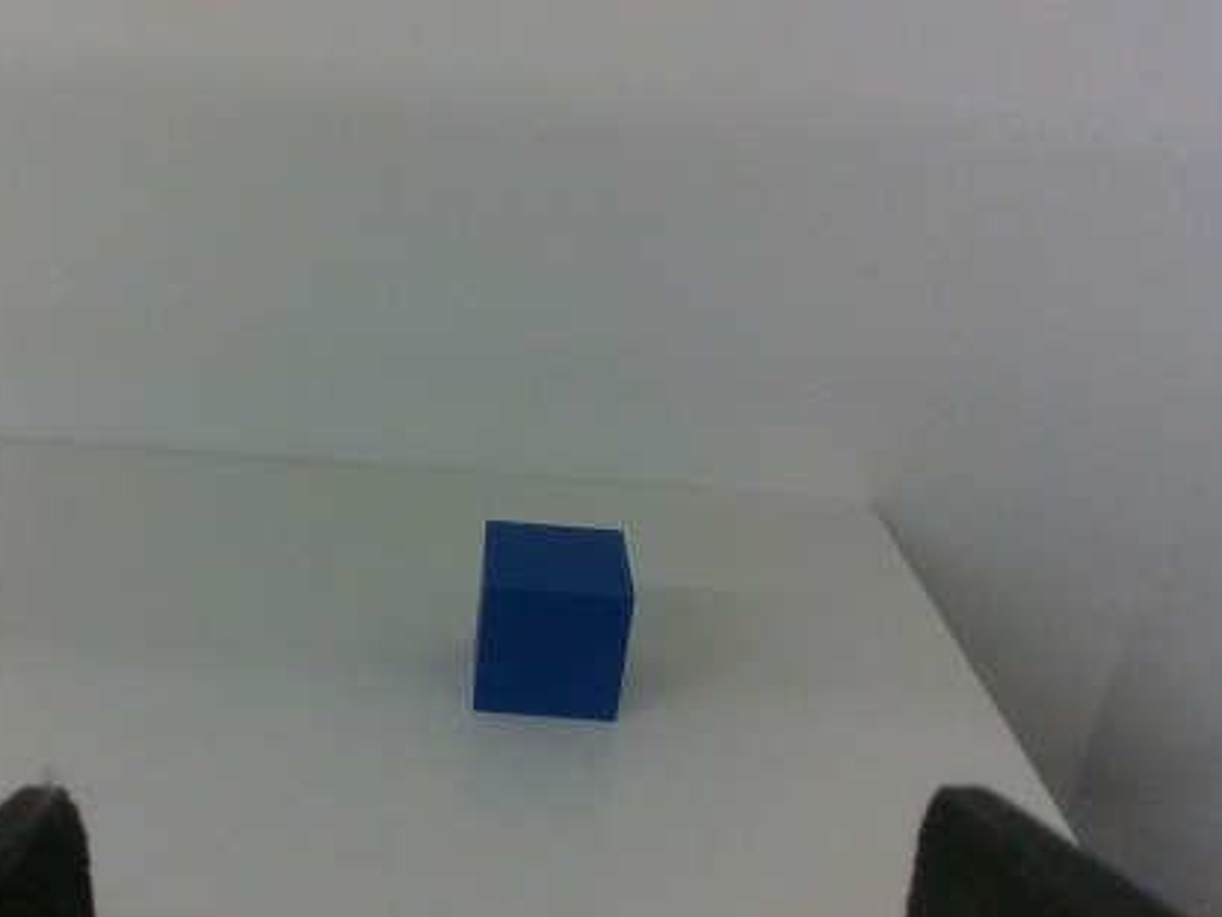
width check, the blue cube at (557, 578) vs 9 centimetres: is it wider no
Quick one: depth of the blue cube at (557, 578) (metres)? approx. 0.442 metres
